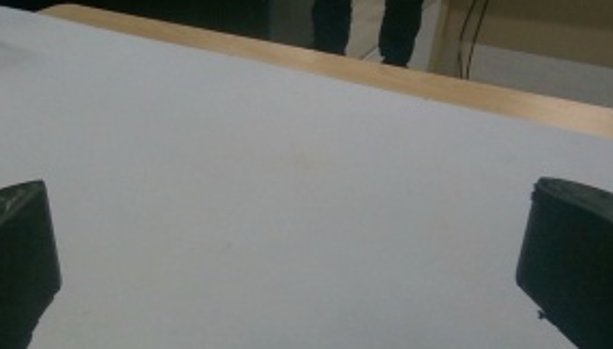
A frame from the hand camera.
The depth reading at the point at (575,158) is three hundred forty-six millimetres.
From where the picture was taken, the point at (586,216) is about eighty-two millimetres away.
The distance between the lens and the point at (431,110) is four hundred millimetres.
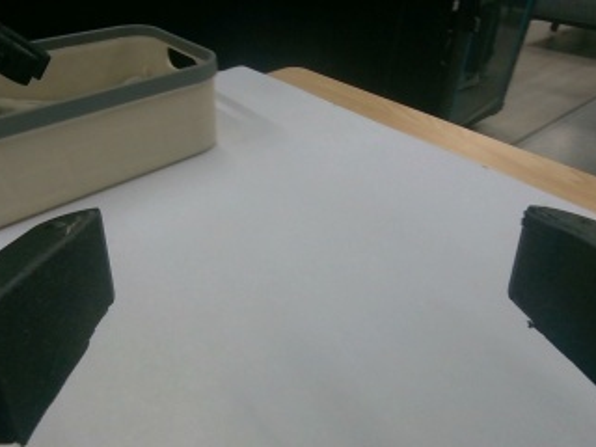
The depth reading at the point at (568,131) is two thousand forty-four millimetres.
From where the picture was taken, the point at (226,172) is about three hundred eighty-five millimetres away.
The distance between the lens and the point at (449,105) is one thousand six hundred thirteen millimetres.
